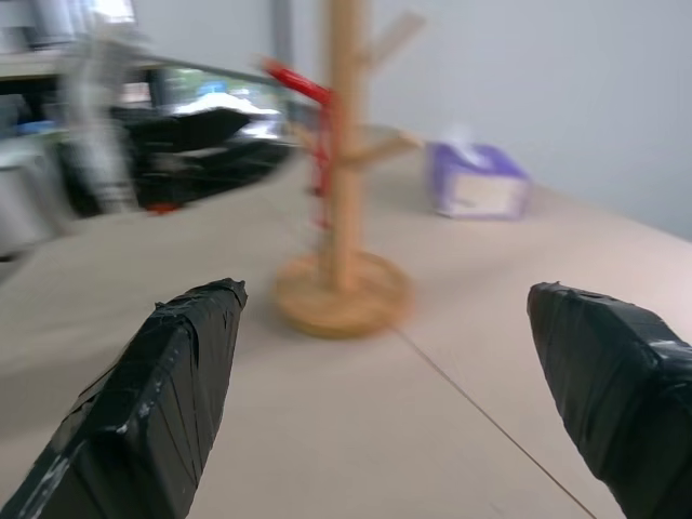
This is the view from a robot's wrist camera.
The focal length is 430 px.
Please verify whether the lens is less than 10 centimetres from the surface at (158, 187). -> no
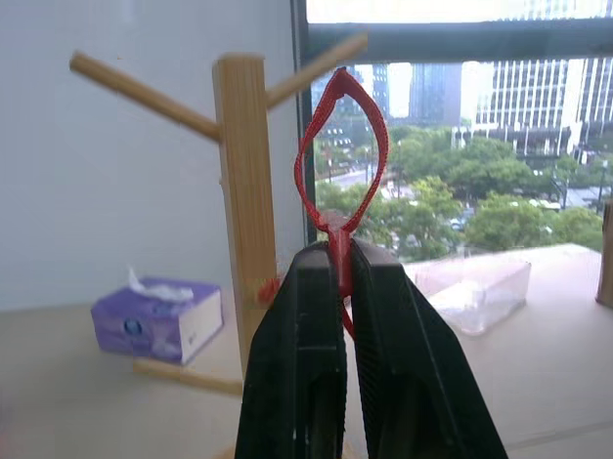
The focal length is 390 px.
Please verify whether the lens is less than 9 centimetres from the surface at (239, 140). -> no
